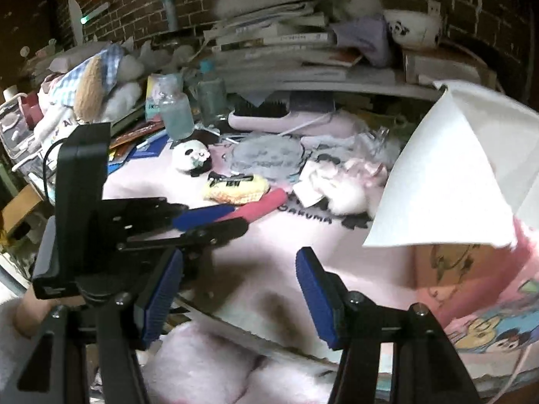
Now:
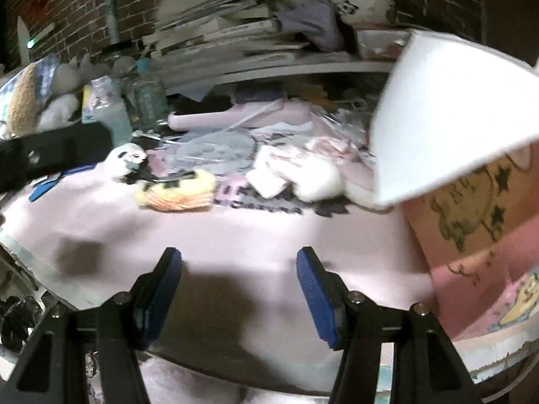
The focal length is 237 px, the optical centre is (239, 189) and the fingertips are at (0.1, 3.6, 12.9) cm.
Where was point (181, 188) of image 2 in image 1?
[240, 187]
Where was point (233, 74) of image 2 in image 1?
[289, 83]
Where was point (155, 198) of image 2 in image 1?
[218, 192]
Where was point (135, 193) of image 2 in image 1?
[201, 186]
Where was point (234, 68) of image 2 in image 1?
[291, 78]
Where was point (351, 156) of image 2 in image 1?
[379, 180]
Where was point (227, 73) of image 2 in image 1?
[284, 82]
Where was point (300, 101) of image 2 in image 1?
[347, 114]
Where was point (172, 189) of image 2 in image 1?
[233, 187]
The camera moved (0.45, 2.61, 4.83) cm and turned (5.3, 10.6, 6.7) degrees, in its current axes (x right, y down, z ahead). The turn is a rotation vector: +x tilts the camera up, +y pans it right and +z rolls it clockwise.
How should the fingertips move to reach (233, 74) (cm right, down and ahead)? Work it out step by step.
Same point in image 1: (289, 83)
Lens distortion: small
With the camera's turn undone = (289, 83) rotated by (-5.3, -10.6, -6.7) degrees = (233, 108)
Parallax in y = 108 - 74 = 34 px
Pixels from centre = 108 - 189 = -81 px
Depth = (focal length * move down - pixels from centre * move ahead) / parallax = (237 * 2.61 - (-81) * 4.83) / 34 = (618.57 - (-391.23)) / 34 = 1009.8 / 34 = 29.7 cm
Right of the camera: about -0.8 cm
Down from the camera: about -15.8 cm
Offset = (right, down, depth) - fingertips = (-0.8, -15.8, 29.7) - (0.1, 3.6, 12.9) = (-0.9, -19.4, 16.8) cm
Between the fingers? no
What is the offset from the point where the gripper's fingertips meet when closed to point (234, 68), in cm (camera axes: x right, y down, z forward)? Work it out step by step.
Same point in image 1: (291, 78)
Lens distortion: significant, but it mostly cancels in the depth
With the camera's turn undone = (291, 78) rotated by (-5.3, -10.6, -6.7) degrees = (234, 103)
Parallax in y = 103 - 68 = 35 px
Pixels from centre = 103 - 189 = -86 px
Depth = (focal length * move down - pixels from centre * move ahead) / parallax = (237 * 2.61 - (-86) * 4.83) / 35 = (618.57 - (-415.38)) / 35 = 1033.95 / 35 = 29.5 cm
Right of the camera: about -0.7 cm
Down from the camera: about -16.7 cm
Offset = (right, down, depth) - fingertips = (-0.7, -16.7, 29.5) - (0.1, 3.6, 12.9) = (-0.8, -20.3, 16.6) cm
Between the fingers? no
